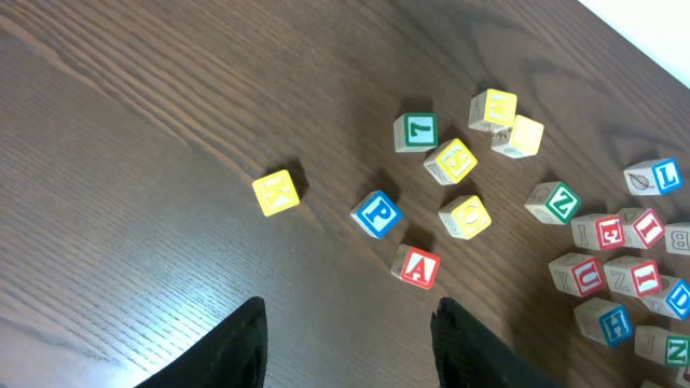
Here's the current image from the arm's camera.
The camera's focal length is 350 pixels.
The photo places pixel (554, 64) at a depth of 363 millimeters.
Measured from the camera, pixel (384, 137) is 330 millimeters away.
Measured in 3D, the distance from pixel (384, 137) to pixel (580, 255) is 224 millimeters.
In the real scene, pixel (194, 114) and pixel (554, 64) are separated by 360 millimeters, point to point.
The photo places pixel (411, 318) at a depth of 328 millimeters.
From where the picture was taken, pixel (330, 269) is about 317 millimeters away.
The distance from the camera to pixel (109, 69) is 292 millimeters.
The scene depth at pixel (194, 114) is 302 millimeters.
